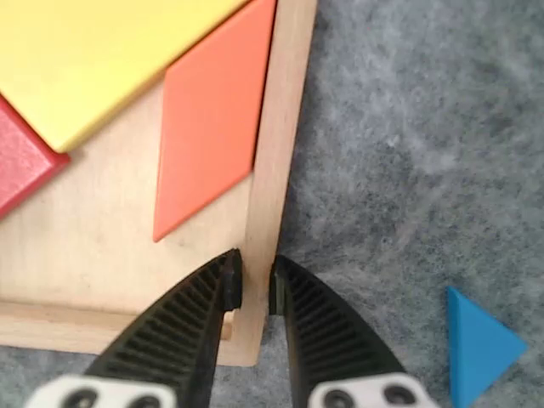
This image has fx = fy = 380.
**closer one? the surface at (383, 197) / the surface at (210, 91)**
surface at (210, 91)

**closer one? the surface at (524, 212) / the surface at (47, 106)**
surface at (47, 106)

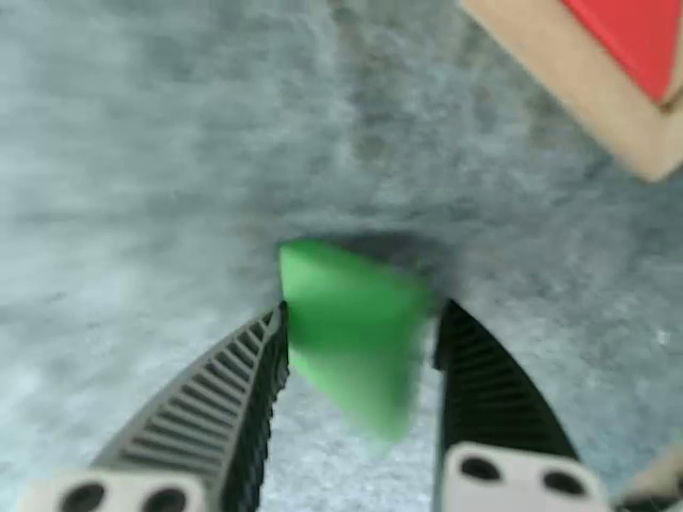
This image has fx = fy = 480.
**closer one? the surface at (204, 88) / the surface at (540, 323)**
surface at (204, 88)

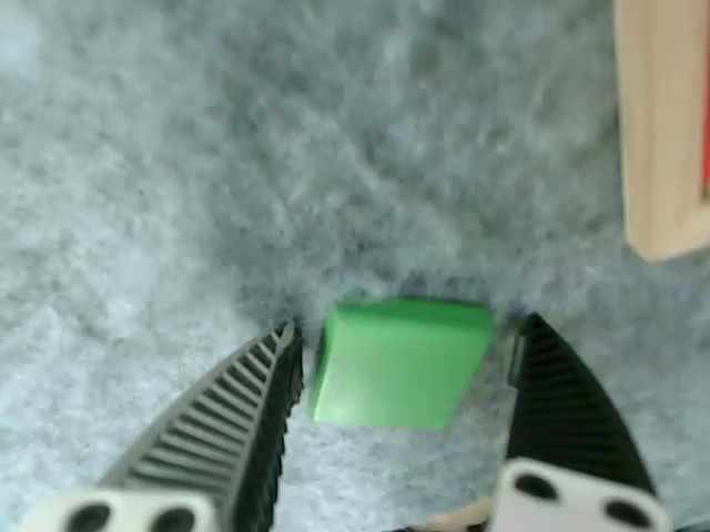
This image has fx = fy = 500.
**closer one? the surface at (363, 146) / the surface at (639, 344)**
surface at (363, 146)

